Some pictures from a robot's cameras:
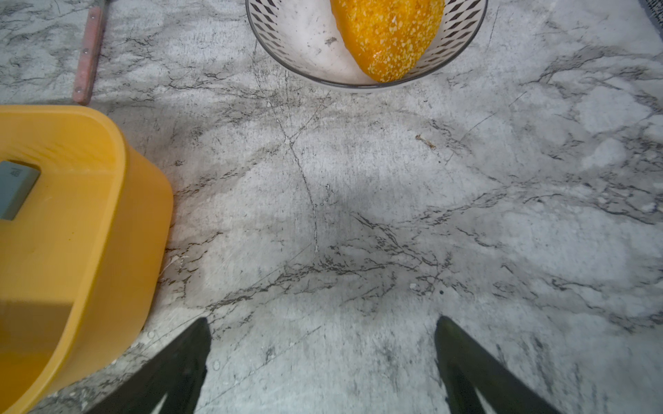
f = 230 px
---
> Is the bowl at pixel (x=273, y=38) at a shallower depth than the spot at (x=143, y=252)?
no
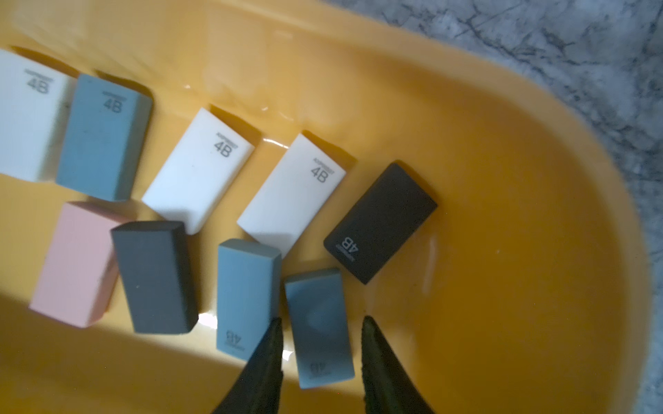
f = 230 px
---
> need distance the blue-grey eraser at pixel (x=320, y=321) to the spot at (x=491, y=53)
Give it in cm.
14.0cm
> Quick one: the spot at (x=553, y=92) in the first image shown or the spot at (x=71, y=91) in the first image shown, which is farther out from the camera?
the spot at (x=71, y=91) in the first image shown
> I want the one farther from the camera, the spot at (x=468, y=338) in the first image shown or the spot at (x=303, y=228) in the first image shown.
the spot at (x=303, y=228) in the first image shown
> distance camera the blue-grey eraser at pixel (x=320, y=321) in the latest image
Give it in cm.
9.7cm
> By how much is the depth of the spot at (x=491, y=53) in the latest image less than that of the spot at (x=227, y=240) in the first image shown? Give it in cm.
7.7cm
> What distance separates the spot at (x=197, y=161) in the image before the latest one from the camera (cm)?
21.0cm
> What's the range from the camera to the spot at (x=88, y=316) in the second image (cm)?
9.7cm
